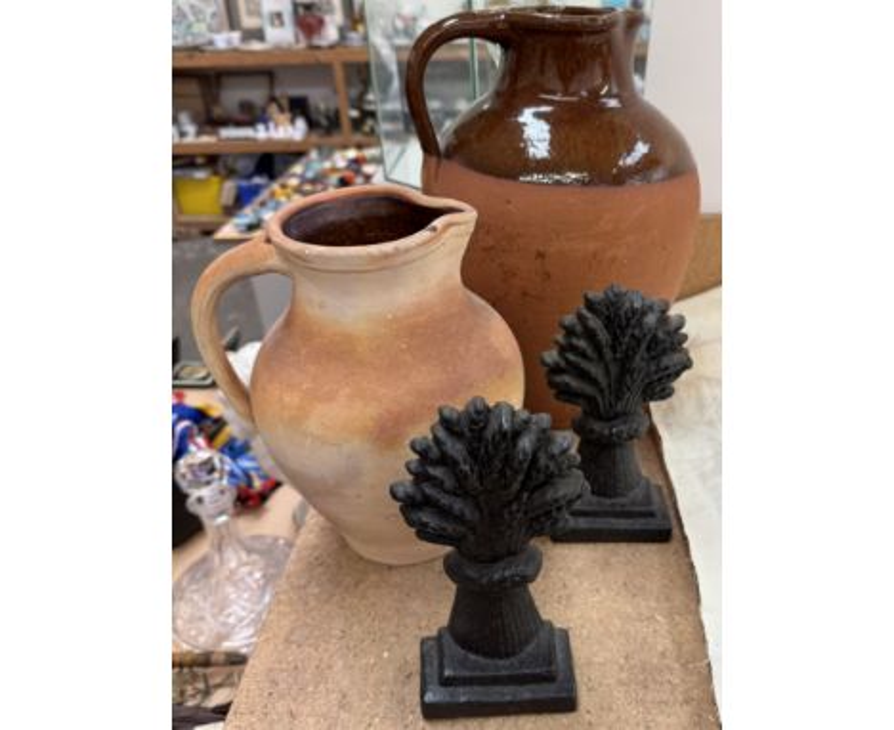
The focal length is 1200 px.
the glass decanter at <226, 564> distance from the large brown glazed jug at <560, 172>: 24.7 inches.
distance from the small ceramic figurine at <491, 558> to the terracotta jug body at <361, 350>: 6.7 inches.
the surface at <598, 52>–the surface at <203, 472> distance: 23.1 inches.
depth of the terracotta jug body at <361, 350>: 32.8 inches.
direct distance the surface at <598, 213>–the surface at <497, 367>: 6.8 inches.
